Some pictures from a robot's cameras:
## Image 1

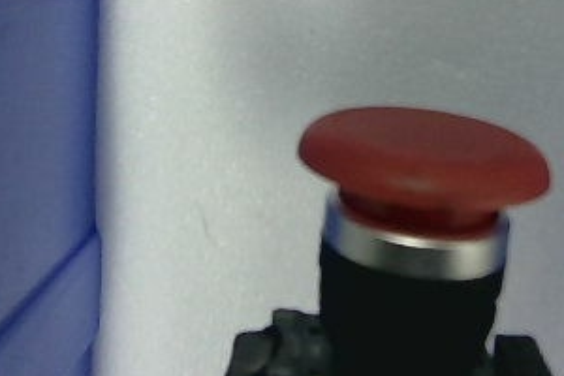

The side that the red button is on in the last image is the right.
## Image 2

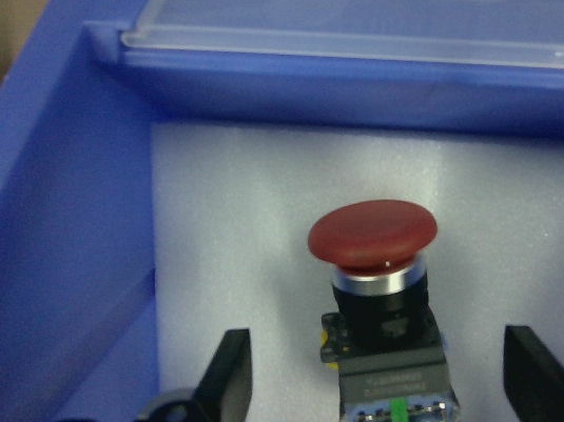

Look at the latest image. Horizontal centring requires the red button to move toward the left.
